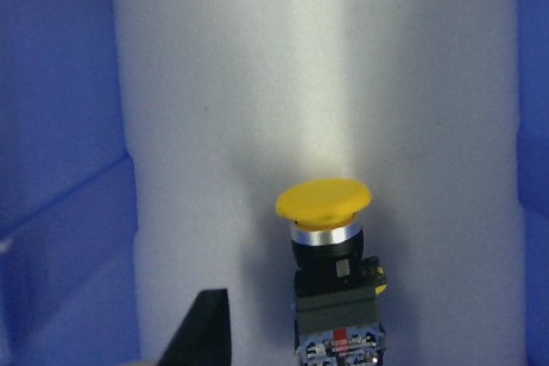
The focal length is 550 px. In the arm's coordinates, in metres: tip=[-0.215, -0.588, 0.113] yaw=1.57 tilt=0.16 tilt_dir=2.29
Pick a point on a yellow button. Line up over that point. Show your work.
Yellow button: at (321, 204)
Where the gripper would land: (366, 244)
Gap right in the image ≈ -0.018 m
Gap up in the image ≈ 0.017 m
Image right, in the arm's axes = (cos(yaw), sin(yaw)) = (cos(1.57), sin(1.57)) = (0.001, 1.000)
Image up, in the arm's axes = (-sin(yaw), cos(yaw)) = (-1.000, 0.001)
Move = gap right * image right + gap up * image up = -0.018 * (0.001, 1.000) + 0.017 * (-1.000, 0.001) = (-0.017, -0.018) m
Target = tip + move = (-0.215, -0.588) + (-0.017, -0.018) = (-0.232, -0.606) m
Length of the move = sqrt((-0.017)^2 + (-0.018)^2) = 0.025 m
Lined up already (within 0.02 m)? 0.025 >= 0.02, so no
